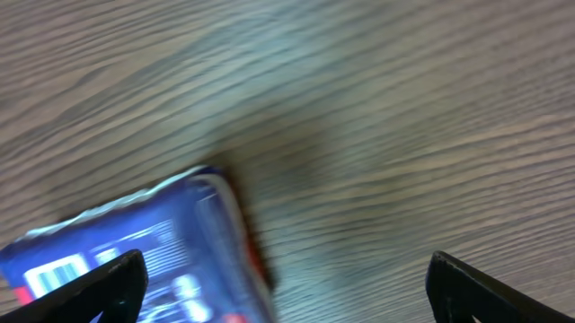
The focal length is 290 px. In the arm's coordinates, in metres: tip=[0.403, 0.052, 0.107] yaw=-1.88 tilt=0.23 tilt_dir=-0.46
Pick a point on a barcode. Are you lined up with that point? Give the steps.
Barcode: pixel (55, 274)
Spot straight below the gripper: (279, 178)
Gap right in the picture ≈ -0.121 m
Gap up in the picture ≈ -0.039 m
Picture right, in the arm's axes = (cos(yaw), sin(yaw)) = (cos(-1.88), sin(-1.88)) = (-0.304, -0.953)
Picture up, in the arm's axes = (-sin(yaw), cos(yaw)) = (0.953, -0.304)
Move = gap right × picture right + gap up × picture up = -0.121 × (-0.304, -0.953) + (-0.039) × (0.953, -0.304) = (0.000, 0.127) m
Target = tip + move = (0.403, 0.052) + (0.000, 0.127) = (0.403, 0.179) m
Length of the move = √(0.000² + 0.127²) = 0.127 m
Lined up (within 0.02 m)? 0.127 ≥ 0.02, so no
